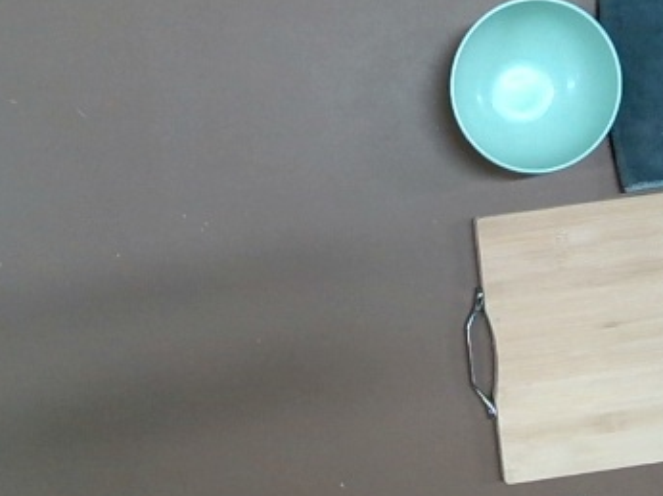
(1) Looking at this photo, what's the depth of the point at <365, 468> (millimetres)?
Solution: about 646 mm
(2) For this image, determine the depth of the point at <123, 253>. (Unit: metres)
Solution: about 0.63 m
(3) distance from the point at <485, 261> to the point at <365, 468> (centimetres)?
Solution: about 21 cm
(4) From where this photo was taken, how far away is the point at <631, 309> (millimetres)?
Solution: about 614 mm
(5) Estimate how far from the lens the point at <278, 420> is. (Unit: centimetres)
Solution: about 64 cm
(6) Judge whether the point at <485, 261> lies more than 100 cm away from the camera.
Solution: nope
